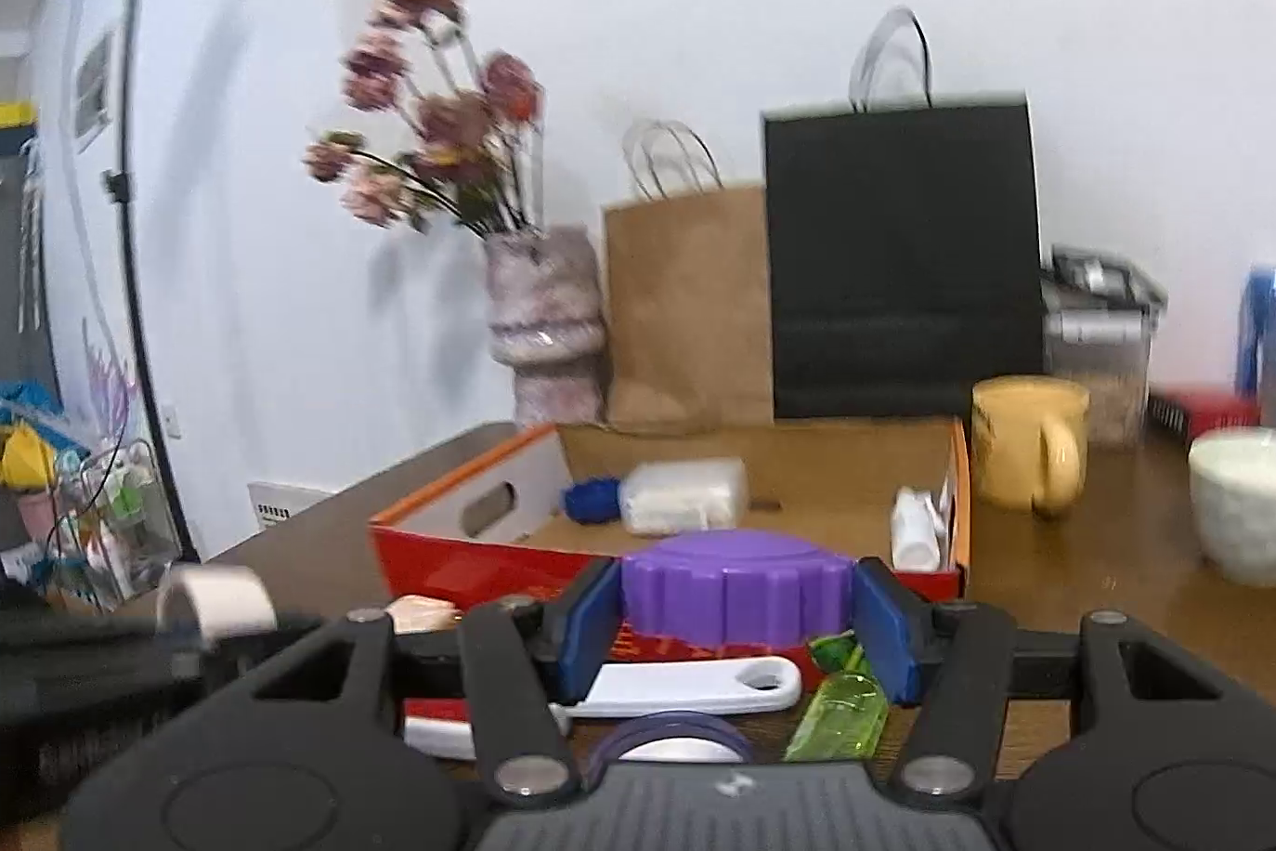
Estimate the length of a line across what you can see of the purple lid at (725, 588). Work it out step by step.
Actual span ≈ 4.2 cm
Endpoints: (622, 588), (850, 588)
Span in pixels = 850 - 622 = 228 px
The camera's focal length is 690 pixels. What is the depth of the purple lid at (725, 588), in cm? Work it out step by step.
Distance = focal length · actual span / span in pixels = 690 · 4.2 / 228 = 12.7 cm
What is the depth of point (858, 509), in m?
0.509
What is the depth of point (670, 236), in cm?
72.3
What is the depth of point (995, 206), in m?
0.557
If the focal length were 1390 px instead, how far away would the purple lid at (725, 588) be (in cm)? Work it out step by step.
Distance = focal length · actual span / span in pixels = 1390 · 4.2 / 228 = 25.6 cm
